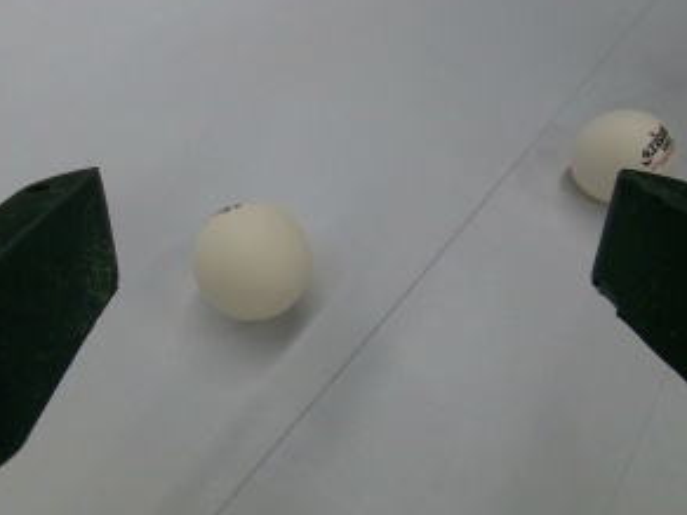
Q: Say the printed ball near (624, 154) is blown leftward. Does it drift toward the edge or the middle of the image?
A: The middle
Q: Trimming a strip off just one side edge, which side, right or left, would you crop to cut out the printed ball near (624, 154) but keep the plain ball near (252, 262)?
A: Right
